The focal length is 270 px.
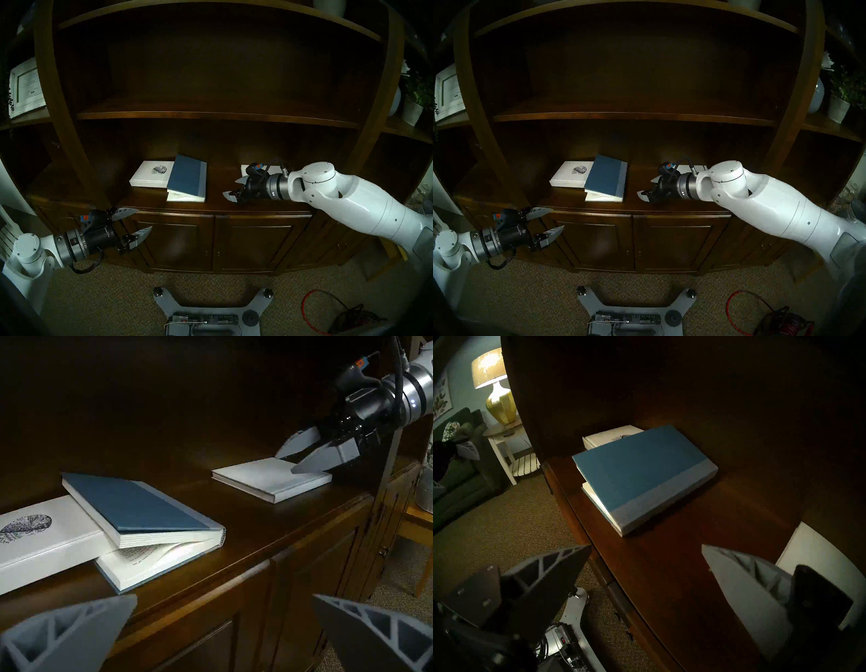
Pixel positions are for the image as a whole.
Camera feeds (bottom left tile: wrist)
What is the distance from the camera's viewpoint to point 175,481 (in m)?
0.595

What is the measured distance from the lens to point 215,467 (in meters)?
0.659

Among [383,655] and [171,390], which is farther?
[171,390]

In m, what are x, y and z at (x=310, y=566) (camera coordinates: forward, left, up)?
(0.483, -0.177, -0.115)

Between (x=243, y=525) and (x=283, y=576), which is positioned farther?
(x=243, y=525)

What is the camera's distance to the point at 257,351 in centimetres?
62.3

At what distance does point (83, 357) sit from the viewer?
15.59 inches

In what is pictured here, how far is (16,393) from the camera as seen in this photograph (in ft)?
1.150

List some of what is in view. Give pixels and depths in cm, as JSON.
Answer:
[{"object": "plain white book", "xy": [271, 478], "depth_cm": 60.8}]

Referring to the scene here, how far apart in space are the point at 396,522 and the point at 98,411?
1.109 m

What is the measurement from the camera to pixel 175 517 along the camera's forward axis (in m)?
0.356

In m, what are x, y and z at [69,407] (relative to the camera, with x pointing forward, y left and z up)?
(0.409, 0.232, 0.155)

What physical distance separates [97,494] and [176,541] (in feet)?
0.447

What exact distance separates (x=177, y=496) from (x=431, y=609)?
5.028 ft

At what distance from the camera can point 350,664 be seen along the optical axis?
0.076 m

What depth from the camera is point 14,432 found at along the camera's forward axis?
365 mm

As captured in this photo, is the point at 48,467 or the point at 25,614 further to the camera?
the point at 48,467

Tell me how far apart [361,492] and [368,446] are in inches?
13.84
